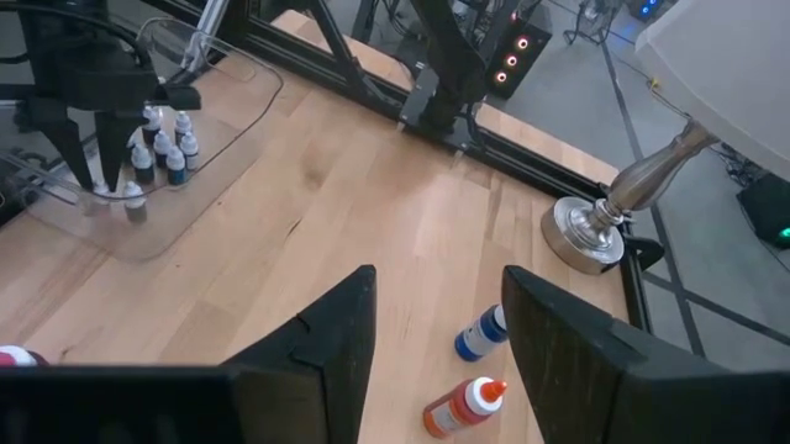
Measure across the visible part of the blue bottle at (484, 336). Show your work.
Physical size ≈ 3.3 cm
Endpoints: (473, 322), (494, 348)
Size in the image = sqrt((494 - 473)^2 + (348 - 322)^2) = 33 px
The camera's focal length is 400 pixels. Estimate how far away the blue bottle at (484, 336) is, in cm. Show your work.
Depth = focal length * physical size / size in the image = 400 * 3.3 / 33 = 40.0 cm
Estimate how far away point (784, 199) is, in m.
2.684
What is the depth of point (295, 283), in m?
0.432
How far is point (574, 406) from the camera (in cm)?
6.9
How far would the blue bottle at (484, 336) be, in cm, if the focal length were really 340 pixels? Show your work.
Depth = focal length * physical size / size in the image = 340 * 3.3 / 33 = 34.0 cm
